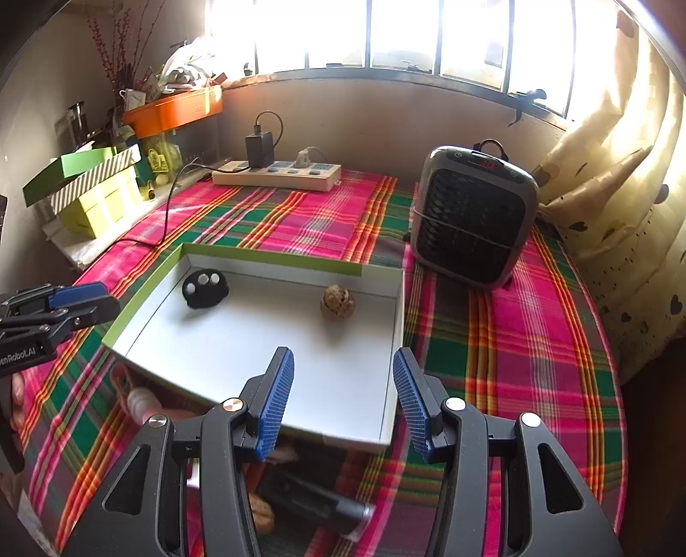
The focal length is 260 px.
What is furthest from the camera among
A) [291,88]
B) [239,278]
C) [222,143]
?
[222,143]

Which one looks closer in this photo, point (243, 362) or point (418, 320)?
point (243, 362)

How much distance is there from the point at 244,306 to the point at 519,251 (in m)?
0.263

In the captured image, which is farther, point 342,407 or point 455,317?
point 455,317

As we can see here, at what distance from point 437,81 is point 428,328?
17.96 inches

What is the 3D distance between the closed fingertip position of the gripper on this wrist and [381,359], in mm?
79

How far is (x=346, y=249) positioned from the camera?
30.1 cm

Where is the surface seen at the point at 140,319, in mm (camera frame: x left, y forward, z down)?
(197, 204, 31)

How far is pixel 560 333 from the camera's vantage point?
0.213 metres

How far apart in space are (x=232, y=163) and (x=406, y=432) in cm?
55.7

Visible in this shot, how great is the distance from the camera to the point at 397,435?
0.158m

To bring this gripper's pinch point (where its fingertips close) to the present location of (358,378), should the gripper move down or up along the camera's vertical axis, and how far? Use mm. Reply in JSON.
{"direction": "down", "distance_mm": 31}

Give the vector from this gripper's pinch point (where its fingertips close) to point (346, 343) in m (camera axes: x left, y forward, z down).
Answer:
(-0.003, 0.081, 0.009)

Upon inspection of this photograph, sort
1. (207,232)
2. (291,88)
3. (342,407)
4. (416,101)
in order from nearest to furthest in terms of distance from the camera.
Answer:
1. (342,407)
2. (207,232)
3. (416,101)
4. (291,88)

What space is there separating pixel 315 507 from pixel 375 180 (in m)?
0.483

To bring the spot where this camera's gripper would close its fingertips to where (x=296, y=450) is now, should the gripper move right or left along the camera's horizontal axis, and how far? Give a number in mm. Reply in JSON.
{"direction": "left", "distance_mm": 31}

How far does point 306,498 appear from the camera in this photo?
0.366ft

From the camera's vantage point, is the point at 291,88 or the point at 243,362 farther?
the point at 291,88

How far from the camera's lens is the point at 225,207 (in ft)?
1.271

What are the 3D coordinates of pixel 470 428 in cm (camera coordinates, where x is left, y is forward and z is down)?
(-3.9, 6.4, 4.2)

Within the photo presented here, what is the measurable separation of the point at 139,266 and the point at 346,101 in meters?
0.484

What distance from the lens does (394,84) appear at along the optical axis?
39.2 centimetres

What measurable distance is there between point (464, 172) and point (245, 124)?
0.581 metres

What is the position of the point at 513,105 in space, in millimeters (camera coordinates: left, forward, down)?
(-320, 323, -338)

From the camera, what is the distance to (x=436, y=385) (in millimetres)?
88

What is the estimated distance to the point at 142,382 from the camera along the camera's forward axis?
0.564ft

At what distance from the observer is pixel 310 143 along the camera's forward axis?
20.93 inches
